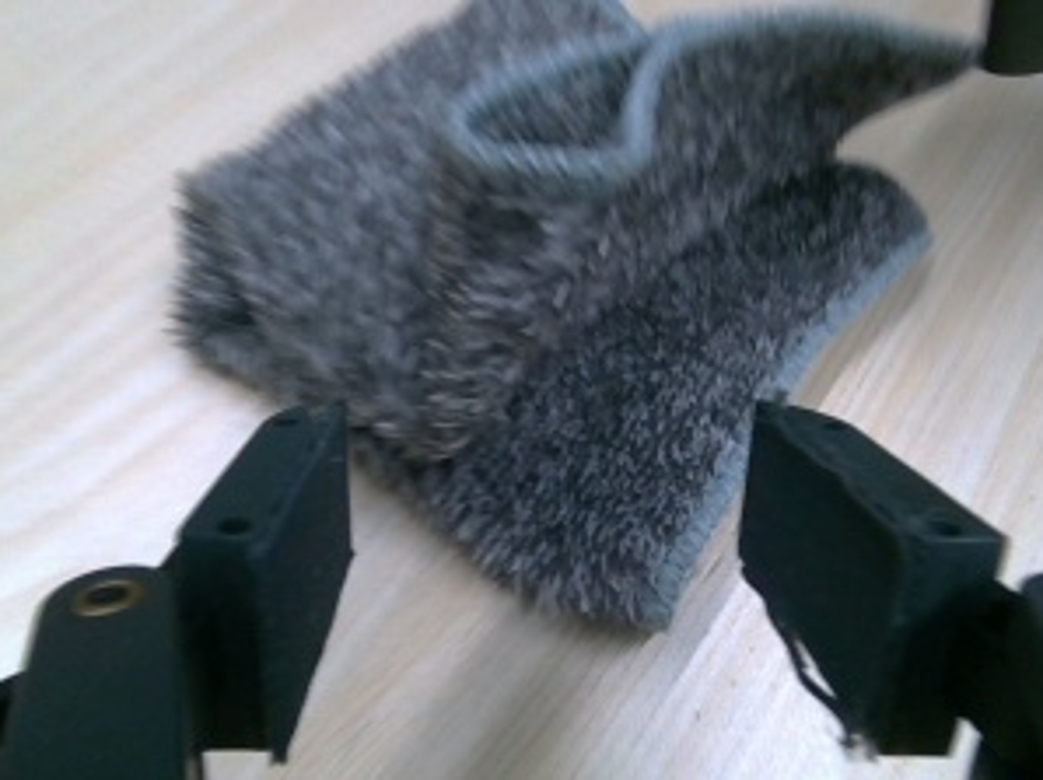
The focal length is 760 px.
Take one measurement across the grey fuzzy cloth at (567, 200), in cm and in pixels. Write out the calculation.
Real span ≈ 12.0 cm
Edges: (373, 68), (807, 363)
Apparent span = √((807 − 373)² + (363 − 68)²) = 525 px
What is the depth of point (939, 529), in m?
0.070
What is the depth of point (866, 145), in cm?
22.8
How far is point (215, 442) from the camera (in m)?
0.162
